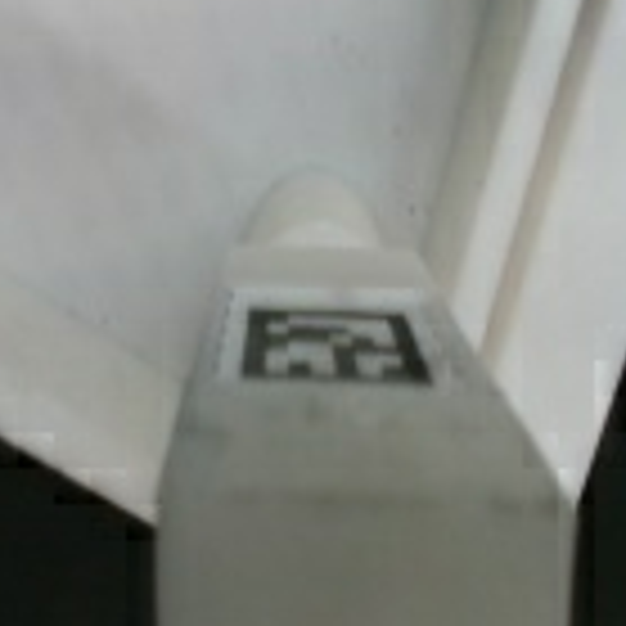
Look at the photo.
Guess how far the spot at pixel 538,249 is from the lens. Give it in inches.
4.9 inches

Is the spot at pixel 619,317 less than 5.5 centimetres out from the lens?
no

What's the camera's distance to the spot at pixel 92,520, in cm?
15.9 centimetres

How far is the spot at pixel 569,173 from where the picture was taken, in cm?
12.3 centimetres

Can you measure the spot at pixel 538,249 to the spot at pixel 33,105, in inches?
3.8 inches

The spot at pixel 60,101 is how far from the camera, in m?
0.141 metres

